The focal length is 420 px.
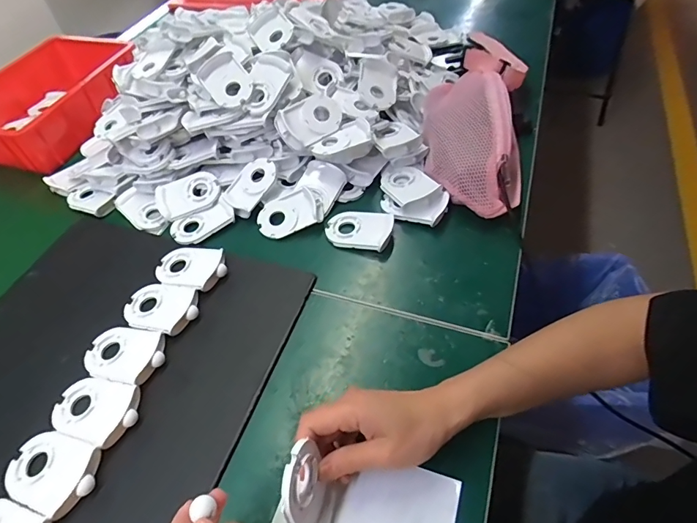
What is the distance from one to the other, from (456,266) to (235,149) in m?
0.341

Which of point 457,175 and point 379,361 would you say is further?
point 457,175

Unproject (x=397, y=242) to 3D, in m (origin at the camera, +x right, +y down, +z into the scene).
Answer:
(0.060, -0.024, 0.528)

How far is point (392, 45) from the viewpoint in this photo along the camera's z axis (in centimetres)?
73.1

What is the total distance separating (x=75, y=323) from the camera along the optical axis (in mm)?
468

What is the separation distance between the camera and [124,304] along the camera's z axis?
476 mm

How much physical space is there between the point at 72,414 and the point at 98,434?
0.138 feet

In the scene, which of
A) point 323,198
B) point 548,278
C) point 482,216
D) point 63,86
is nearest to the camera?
point 482,216

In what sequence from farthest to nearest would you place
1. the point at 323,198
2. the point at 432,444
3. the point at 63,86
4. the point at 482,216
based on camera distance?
the point at 63,86 → the point at 323,198 → the point at 482,216 → the point at 432,444

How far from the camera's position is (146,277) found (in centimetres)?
49.6

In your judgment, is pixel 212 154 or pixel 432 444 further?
pixel 212 154

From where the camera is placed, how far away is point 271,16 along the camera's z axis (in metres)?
0.608

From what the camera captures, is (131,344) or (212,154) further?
(212,154)

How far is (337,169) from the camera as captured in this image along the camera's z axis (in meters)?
0.565

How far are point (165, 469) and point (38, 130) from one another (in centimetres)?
54.4

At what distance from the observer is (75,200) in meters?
0.601

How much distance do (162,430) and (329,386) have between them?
0.168m

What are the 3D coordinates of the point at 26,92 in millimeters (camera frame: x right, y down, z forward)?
(-610, -320, 774)

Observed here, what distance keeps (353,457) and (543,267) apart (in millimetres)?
988

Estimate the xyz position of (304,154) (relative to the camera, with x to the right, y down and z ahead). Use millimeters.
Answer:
(-61, -148, 584)

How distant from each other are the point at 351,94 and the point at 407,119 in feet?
0.304

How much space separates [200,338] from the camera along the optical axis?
1.494 ft

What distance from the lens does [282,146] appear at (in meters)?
0.583
